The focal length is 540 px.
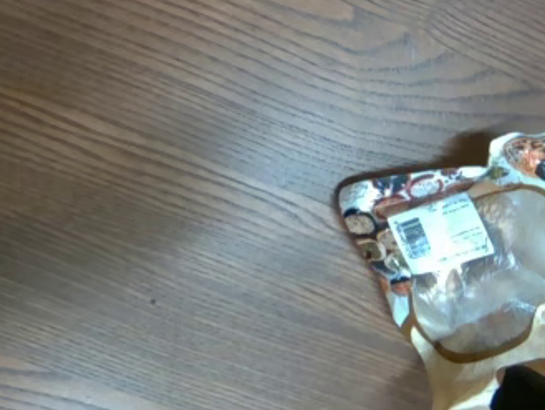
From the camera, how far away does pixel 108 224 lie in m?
0.333

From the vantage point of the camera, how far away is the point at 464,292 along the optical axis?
0.375 metres

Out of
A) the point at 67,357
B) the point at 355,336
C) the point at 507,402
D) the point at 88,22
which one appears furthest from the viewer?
the point at 355,336

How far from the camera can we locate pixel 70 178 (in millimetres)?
325

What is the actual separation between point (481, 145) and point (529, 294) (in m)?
0.103

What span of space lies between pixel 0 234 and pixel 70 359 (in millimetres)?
91

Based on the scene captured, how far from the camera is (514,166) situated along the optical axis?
0.353 meters

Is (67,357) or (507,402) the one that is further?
(67,357)

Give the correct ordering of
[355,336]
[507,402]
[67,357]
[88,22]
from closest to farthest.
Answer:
[507,402] < [88,22] < [67,357] < [355,336]

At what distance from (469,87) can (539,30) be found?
0.196 ft

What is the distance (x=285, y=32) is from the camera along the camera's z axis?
1.100 ft

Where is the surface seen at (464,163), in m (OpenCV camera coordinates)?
(0.127, -0.028, 0.366)

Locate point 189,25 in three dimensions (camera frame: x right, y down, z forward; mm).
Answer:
(-51, -109, 325)

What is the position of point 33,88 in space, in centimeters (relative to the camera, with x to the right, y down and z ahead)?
(-14.5, -7.0, 31.5)

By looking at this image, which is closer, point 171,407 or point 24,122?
point 24,122

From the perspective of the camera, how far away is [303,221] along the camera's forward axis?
0.353m

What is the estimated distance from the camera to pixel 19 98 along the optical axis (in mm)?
314

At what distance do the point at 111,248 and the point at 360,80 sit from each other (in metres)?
0.190

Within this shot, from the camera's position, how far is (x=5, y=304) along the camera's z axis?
329 millimetres

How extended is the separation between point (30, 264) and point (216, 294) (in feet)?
0.390

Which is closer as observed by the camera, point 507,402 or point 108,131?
point 507,402

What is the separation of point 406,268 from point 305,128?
4.42 inches

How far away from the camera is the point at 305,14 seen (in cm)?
33.6
